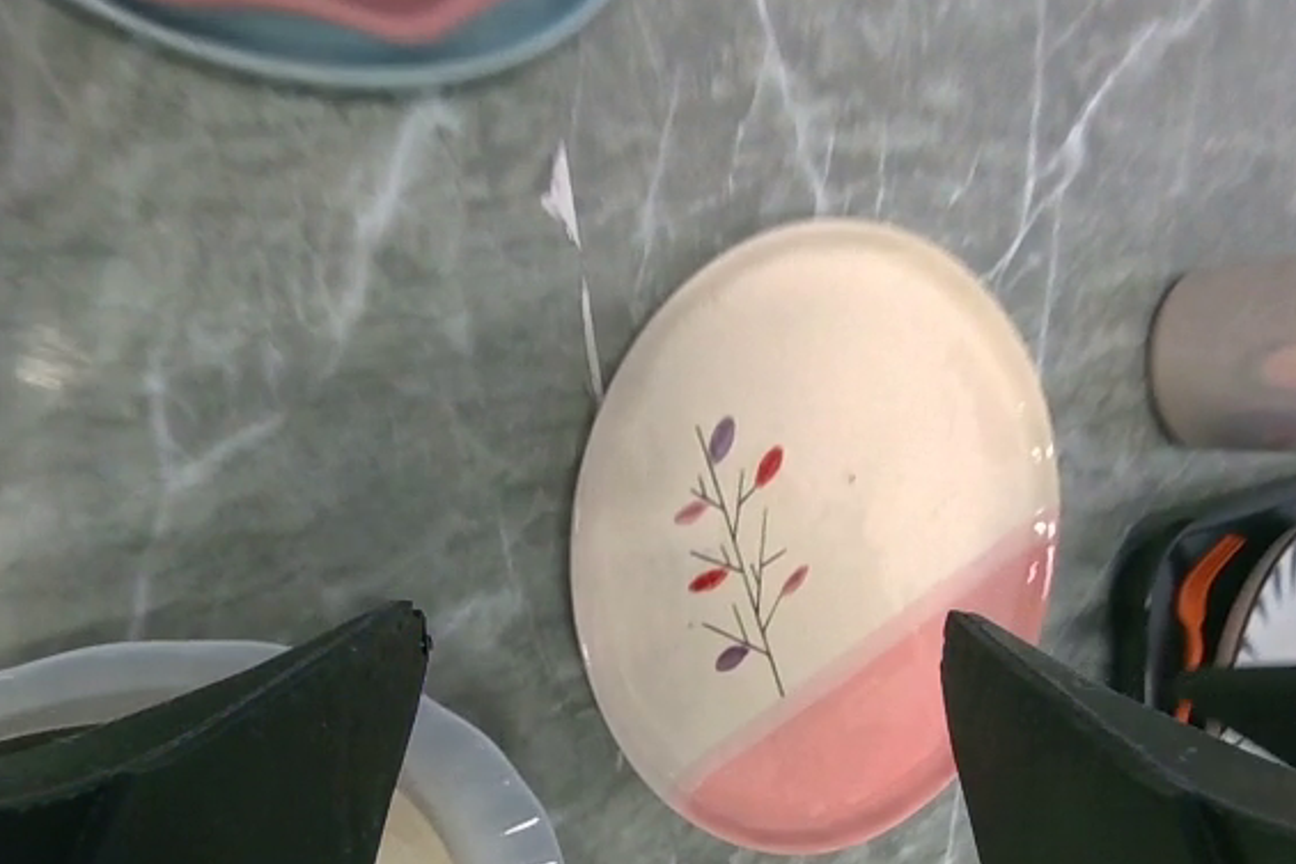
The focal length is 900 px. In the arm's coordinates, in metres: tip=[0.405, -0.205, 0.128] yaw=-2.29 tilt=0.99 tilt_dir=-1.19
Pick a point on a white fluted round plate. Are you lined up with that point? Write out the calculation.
White fluted round plate: at (494, 826)
Going straight down, the gripper lands at: (464, 572)
Gap right in the image: about -0.003 m
Gap up in the image: about -0.059 m
Image right, in the arm's axes = (cos(yaw), sin(yaw)) = (cos(-2.29), sin(-2.29)) = (-0.659, -0.752)
Image up, in the arm's axes = (-sin(yaw), cos(yaw)) = (0.752, -0.659)
Move = gap right * image right + gap up * image up = -0.003 * (-0.659, -0.752) + (-0.059) * (0.752, -0.659) = (-0.042, 0.041) m
Goal = tip + move = (0.405, -0.205) + (-0.042, 0.041) = (0.363, -0.164) m
Length of the move = sqrt((-0.042)^2 + 0.041^2) = 0.059 m
Lined up (within 0.02 m)? 0.059 >= 0.02, so no
